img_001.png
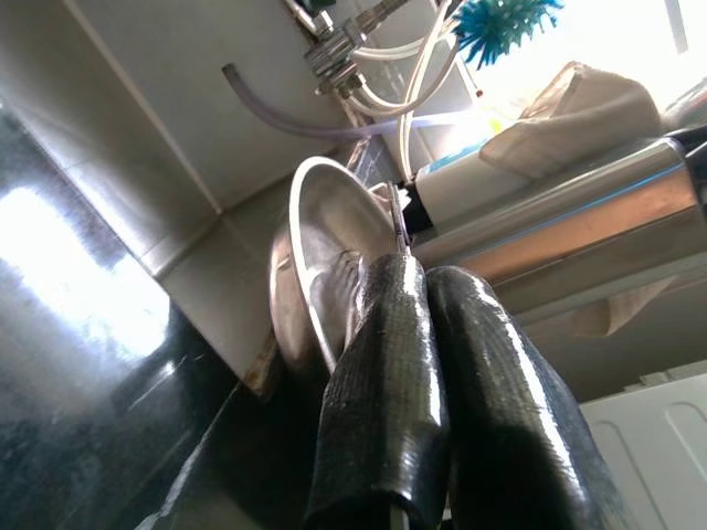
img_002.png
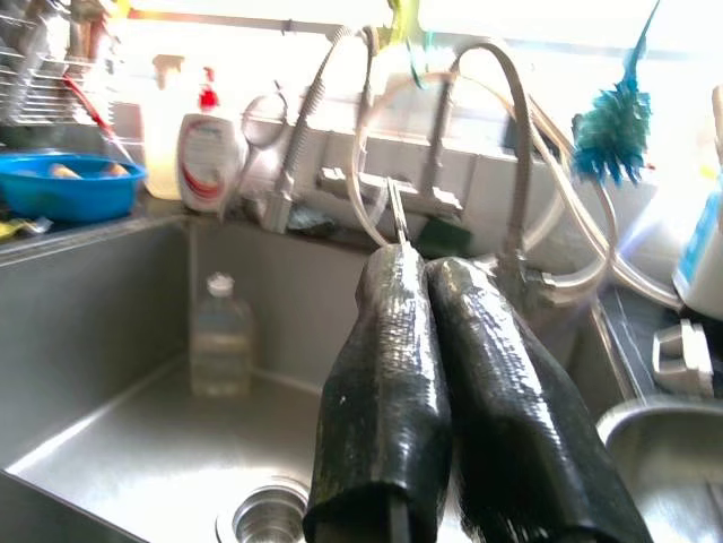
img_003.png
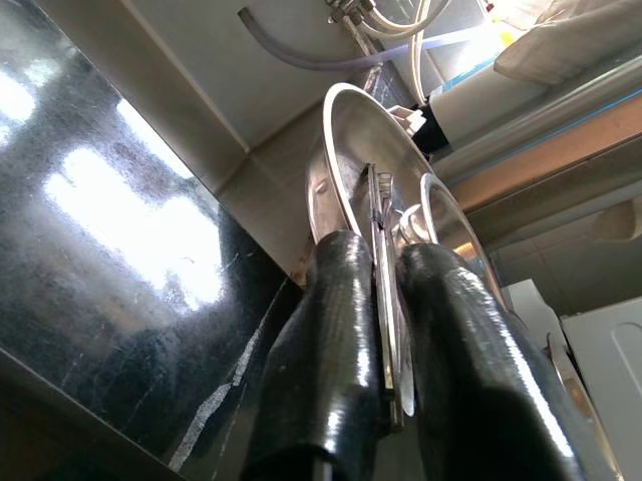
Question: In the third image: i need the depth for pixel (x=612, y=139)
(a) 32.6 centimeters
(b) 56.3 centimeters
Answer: (a) 32.6 centimeters

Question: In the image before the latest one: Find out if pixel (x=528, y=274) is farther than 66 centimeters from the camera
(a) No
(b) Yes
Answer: (a) No

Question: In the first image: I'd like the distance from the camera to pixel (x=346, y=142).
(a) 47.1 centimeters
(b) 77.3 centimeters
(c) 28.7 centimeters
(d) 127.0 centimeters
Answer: (a) 47.1 centimeters

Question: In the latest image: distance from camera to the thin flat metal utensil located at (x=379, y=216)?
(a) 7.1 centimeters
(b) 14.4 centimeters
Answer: (b) 14.4 centimeters

